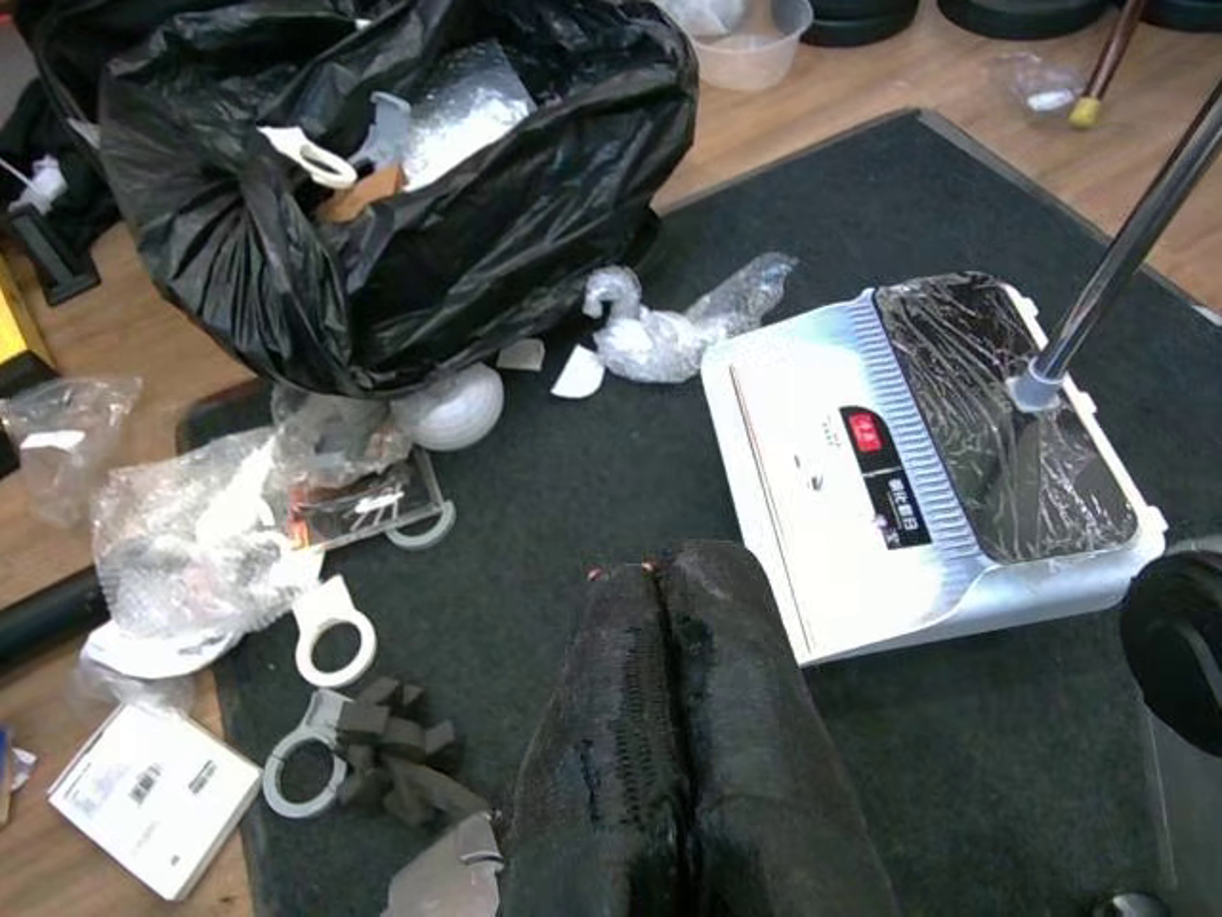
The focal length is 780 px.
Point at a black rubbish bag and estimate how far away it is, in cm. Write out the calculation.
Location: (375, 304)
Endpoints: (117, 198), (650, 198)
Apparent span = 650 − 117 = 533 px
Physical span ≈ 42.6 cm
Distance from the camera = focal length × physical span ÷ apparent span = 780 × 42.6 ÷ 533 = 62.3 cm
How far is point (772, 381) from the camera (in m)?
0.589
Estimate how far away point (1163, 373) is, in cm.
69.6
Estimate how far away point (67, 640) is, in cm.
65.8
